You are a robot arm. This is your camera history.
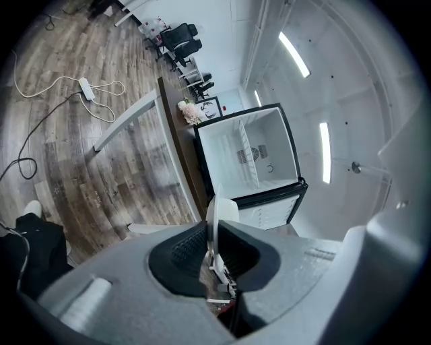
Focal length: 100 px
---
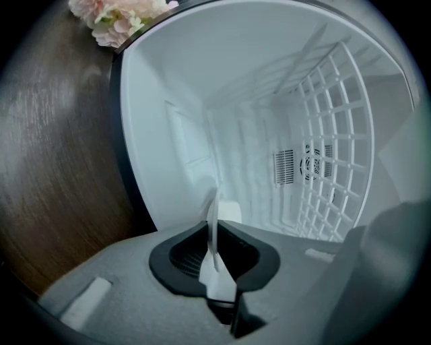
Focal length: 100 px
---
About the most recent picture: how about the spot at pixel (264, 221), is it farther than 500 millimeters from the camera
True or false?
false
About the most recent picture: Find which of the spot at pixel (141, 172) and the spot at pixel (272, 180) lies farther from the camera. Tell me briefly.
That's the spot at pixel (272, 180).
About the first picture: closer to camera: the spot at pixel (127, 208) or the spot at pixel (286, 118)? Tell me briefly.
The spot at pixel (286, 118), I think.
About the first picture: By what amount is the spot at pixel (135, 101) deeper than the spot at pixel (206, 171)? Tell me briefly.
The gap is 449 millimeters.
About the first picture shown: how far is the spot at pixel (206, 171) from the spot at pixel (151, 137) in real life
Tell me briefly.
Roughly 1156 millimeters.
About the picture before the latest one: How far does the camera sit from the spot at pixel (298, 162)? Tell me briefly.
Depth: 410 millimeters.
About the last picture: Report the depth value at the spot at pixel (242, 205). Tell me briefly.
That's 276 millimeters.
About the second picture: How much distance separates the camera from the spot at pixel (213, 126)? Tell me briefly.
229 millimeters, roughly.
